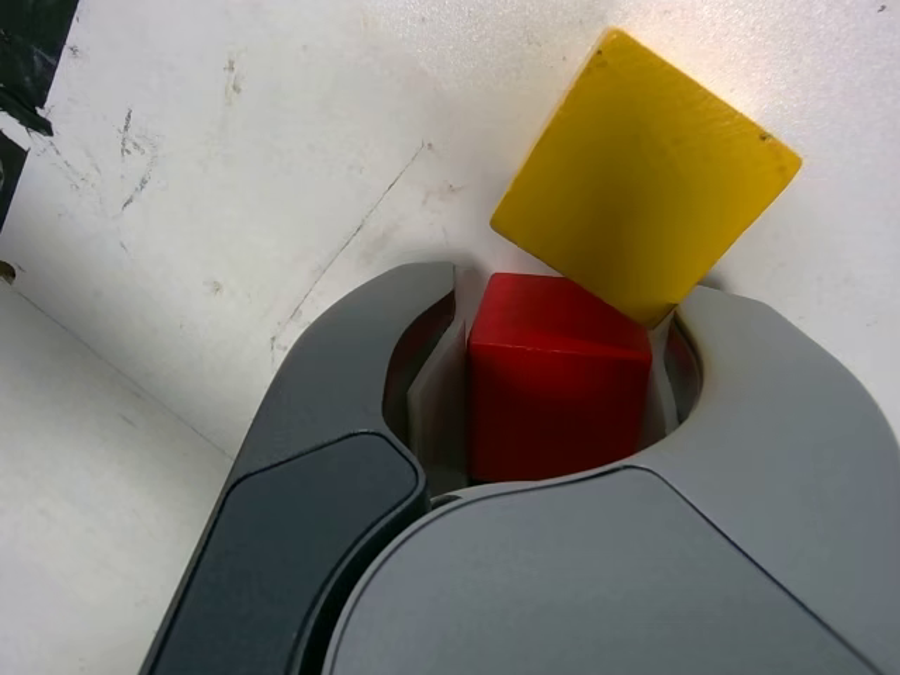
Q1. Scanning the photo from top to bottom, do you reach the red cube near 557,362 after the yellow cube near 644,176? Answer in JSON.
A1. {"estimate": "yes"}

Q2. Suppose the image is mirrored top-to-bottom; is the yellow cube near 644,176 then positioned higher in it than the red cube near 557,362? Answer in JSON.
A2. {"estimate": "no"}

